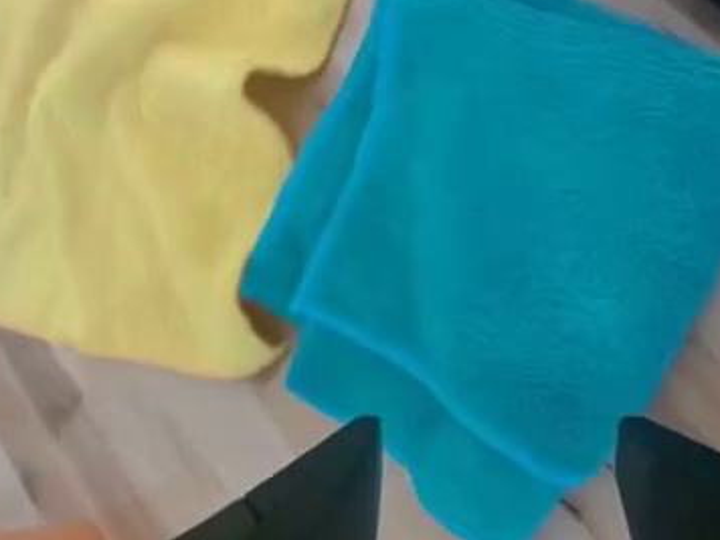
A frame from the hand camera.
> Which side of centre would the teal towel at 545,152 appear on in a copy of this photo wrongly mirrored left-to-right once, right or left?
Left
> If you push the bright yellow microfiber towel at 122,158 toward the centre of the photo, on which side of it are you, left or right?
Left
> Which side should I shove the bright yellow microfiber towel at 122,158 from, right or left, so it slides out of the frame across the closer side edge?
Right
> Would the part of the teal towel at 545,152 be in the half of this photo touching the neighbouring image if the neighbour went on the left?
No
